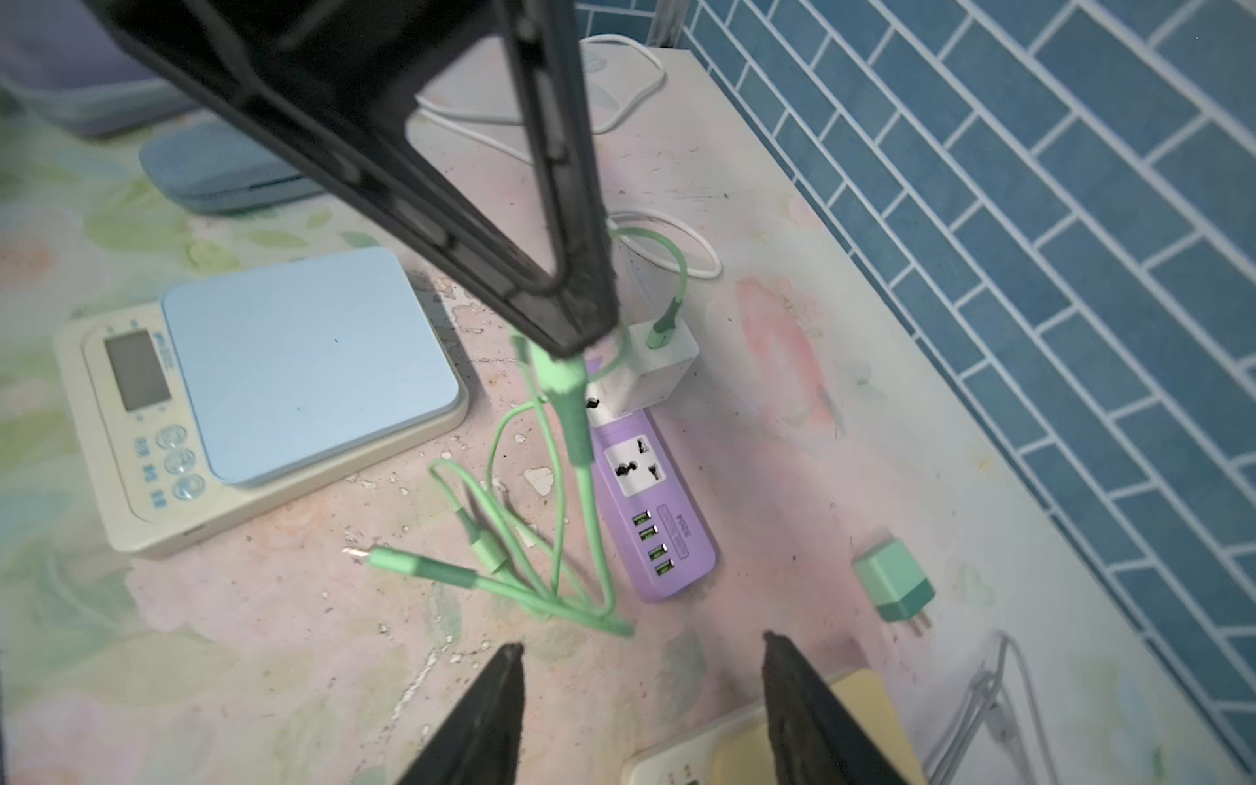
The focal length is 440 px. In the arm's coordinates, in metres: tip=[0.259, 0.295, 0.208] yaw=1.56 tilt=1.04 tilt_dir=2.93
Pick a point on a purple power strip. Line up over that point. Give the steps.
Purple power strip: at (652, 490)
Going straight down, the gripper lands at: (525, 678)
Offset right in the image ≈ 0.067 m
Offset up in the image ≈ 0.104 m
Image right, in the arm's axes = (cos(yaw), sin(yaw)) = (cos(1.56), sin(1.56)) = (0.011, 1.000)
Image up, in the arm's axes = (-sin(yaw), cos(yaw)) = (-1.000, 0.011)
Move = offset right × image right + offset up × image up = 0.067 × (0.011, 1.000) + 0.104 × (-1.000, 0.011) = (-0.103, 0.068) m
Goal = tip + move = (0.259, 0.295) + (-0.103, 0.068) = (0.156, 0.363) m
Distance to move = √((-0.103)² + 0.068²) = 0.123 m
Lined up before the move (within 0.02 m)? 0.123 ≥ 0.02, so no
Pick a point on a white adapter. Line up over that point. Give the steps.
White adapter: at (655, 364)
Going straight down, the gripper lands at: (525, 678)
Offset right in the image ≈ 0.048 m
Offset up in the image ≈ 0.159 m
Image right, in the arm's axes = (cos(yaw), sin(yaw)) = (cos(1.56), sin(1.56)) = (0.011, 1.000)
Image up, in the arm's axes = (-sin(yaw), cos(yaw)) = (-1.000, 0.011)
Move = offset right × image right + offset up × image up = 0.048 × (0.011, 1.000) + 0.159 × (-1.000, 0.011) = (-0.158, 0.050) m
Goal = tip + move = (0.259, 0.295) + (-0.158, 0.050) = (0.101, 0.345) m
Distance to move = √((-0.158)² + 0.050²) = 0.166 m
Lined up before the move (within 0.02 m)? 0.166 ≥ 0.02, so no
